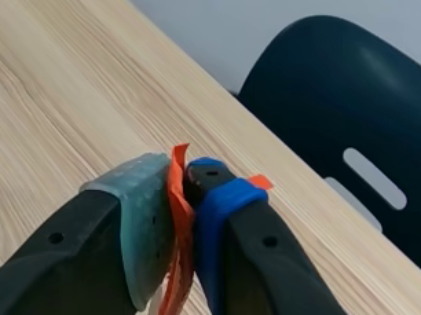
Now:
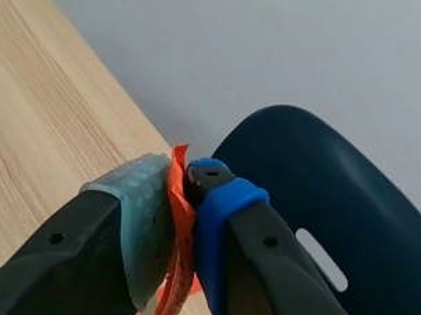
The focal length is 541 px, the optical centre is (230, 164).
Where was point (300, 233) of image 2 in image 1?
[347, 153]
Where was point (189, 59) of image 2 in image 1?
[209, 2]
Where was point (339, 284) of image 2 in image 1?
[395, 201]
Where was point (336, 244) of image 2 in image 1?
[388, 158]
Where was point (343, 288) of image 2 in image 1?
[401, 205]
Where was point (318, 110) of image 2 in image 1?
hidden
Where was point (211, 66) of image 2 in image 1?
[233, 7]
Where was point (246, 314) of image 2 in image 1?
on the gripper
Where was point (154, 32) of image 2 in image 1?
out of view
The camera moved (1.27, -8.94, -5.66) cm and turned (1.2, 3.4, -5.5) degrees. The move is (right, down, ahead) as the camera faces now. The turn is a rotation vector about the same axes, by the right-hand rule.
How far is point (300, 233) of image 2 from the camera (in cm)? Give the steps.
Match in image 1: (347, 153)
Lens distortion: small
Corrected for the turn = (347, 153) rotated by (-1.2, -3.4, 5.5) degrees = (314, 174)
Disparity in y = 174 - 233 = -59 px
Pixels from centre = 174 - 164 = 10 px
Depth = (focal length × move down - pixels from centre × move ahead) / disparity = (541 × (-8.94) - 10 × (-5.66)) / (-59) = (-4836.54 - (-56.6)) / (-59) = -4779.94 / (-59) = 81.0 cm
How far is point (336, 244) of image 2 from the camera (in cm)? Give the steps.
Match in image 1: (388, 158)
Lens distortion: small
Corrected for the turn = (388, 158) rotated by (-1.2, -3.4, 5.5) degrees = (353, 183)
Disparity in y = 183 - 244 = -61 px
Pixels from centre = 183 - 164 = 19 px
Depth = (focal length × move down - pixels from centre × move ahead) / disparity = (541 × (-8.94) - 19 × (-5.66)) / (-61) = (-4836.54 - (-107.54)) / (-61) = -4729 / (-61) = 77.5 cm
